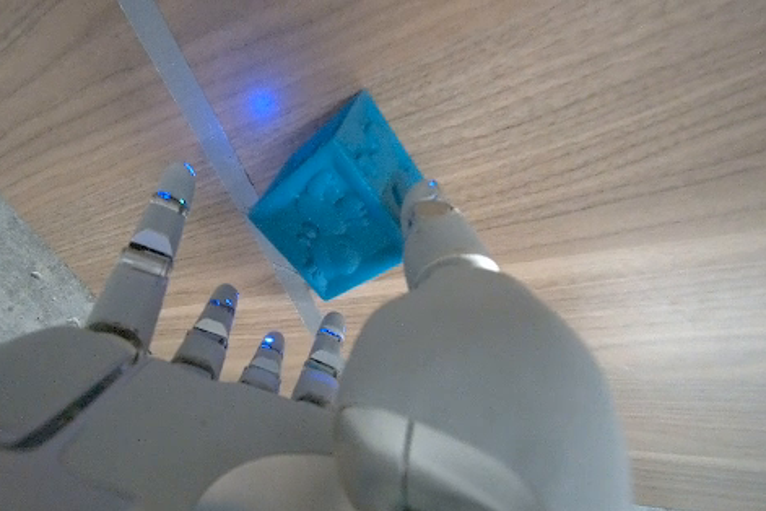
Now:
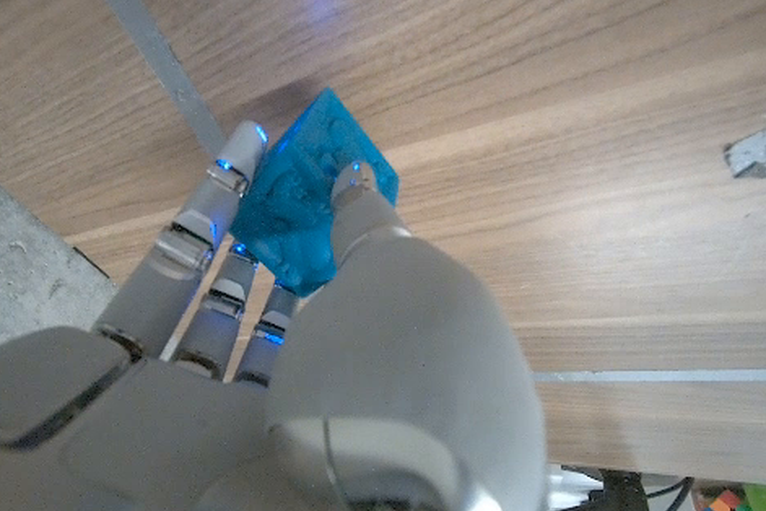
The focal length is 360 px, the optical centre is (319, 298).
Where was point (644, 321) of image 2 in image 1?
[729, 463]
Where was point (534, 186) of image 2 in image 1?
[601, 318]
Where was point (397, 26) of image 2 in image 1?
[466, 171]
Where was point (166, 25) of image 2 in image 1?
[246, 154]
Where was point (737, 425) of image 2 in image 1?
out of view
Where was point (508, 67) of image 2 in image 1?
[578, 212]
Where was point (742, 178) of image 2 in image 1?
out of view
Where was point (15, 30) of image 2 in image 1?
[111, 148]
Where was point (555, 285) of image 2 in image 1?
[622, 414]
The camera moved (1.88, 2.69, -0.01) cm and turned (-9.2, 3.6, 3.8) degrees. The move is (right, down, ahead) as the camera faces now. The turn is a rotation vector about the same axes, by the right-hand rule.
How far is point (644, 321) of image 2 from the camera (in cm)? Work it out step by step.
Same point in image 1: (729, 463)
Lens distortion: small, but non-square pixels can throw off triangulation
Depth by eye ≈ 26.7 cm
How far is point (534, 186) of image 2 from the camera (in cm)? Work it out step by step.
Same point in image 1: (601, 318)
Lens distortion: small, but non-square pixels can throw off triangulation
Depth by eye ≈ 20.6 cm
